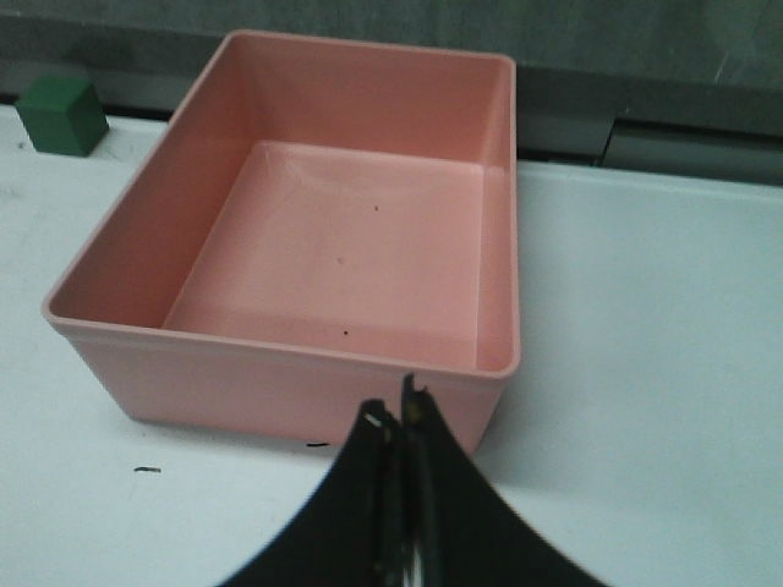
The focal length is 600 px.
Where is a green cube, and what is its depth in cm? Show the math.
Pixel: (61, 113)
Opposite edges: (45, 76), (81, 156)
Size in pixels = √((81 - 45)² + (156 - 76)²) = 88 px
Actual size ≈ 7.6 cm
Distance from the camera = focal length × actual size / size in pixels = 600 × 7.6 / 88 = 51.8 cm
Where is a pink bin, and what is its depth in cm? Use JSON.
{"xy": [308, 247], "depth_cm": 47.6}
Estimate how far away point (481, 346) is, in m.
0.393
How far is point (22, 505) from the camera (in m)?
0.334
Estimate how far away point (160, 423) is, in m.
0.371
